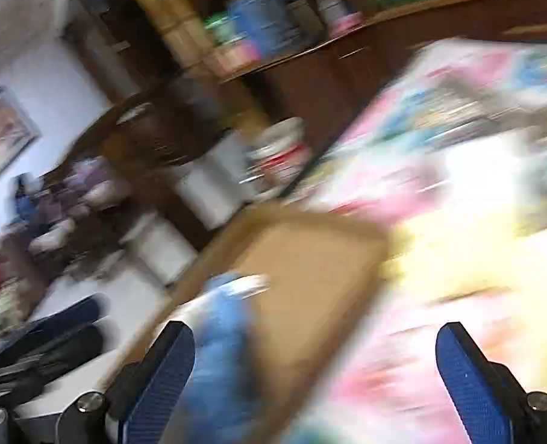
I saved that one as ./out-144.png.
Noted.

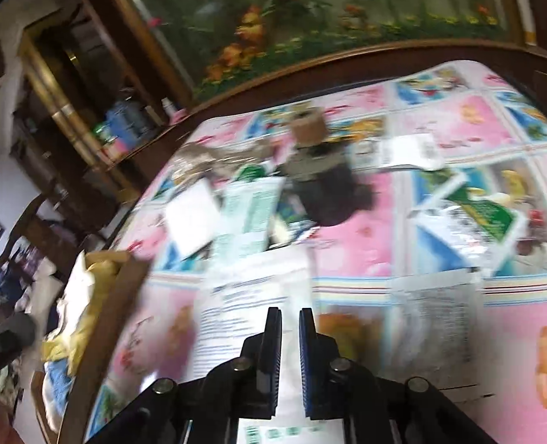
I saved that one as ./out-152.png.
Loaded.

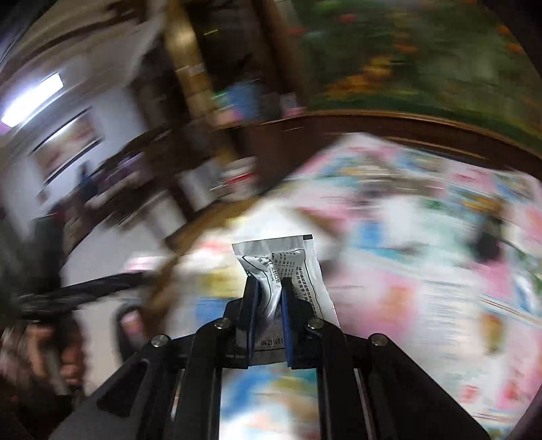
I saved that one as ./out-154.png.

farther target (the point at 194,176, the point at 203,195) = point at 194,176
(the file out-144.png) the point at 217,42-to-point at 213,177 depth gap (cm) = 119.2
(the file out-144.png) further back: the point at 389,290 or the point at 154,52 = point at 154,52
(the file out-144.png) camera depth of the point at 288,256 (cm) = 40.0
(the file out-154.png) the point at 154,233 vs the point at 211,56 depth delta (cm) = 60.4
